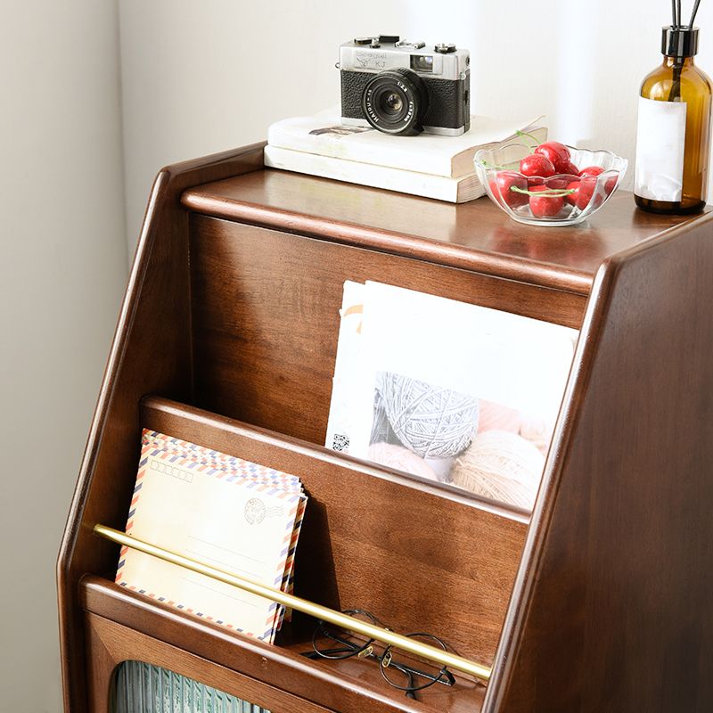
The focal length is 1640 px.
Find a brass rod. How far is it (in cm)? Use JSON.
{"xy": [300, 605], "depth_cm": 136.2}
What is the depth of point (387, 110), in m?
1.519
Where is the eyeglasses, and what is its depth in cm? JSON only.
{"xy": [386, 659], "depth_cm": 137.0}
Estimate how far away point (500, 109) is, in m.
1.665
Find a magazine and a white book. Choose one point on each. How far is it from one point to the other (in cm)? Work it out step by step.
Magazine: at (447, 389), depth ≈ 139.7 cm
White book: at (398, 147), depth ≈ 148.1 cm
Offset across the image ≈ 22.0 cm
Depth offset = 148.1 − 139.7 = 8.4 cm
Straight-line distance = √(offset across the image² + depth offset²) = √(22.0² + 8.4²) = 23.5 cm
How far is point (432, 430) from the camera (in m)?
1.411
